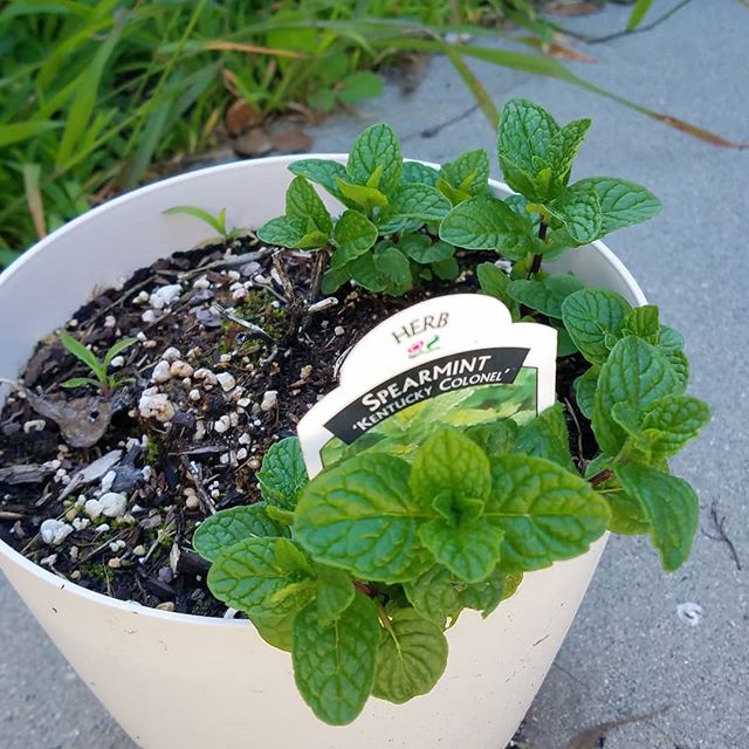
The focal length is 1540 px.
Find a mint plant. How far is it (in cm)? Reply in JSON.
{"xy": [455, 455], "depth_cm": 34.2}
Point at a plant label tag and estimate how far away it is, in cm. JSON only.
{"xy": [431, 378], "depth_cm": 36.1}
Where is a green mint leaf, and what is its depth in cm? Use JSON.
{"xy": [364, 519], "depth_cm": 34.1}
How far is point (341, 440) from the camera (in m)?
0.361
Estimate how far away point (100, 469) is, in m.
0.437
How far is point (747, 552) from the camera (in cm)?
52.8
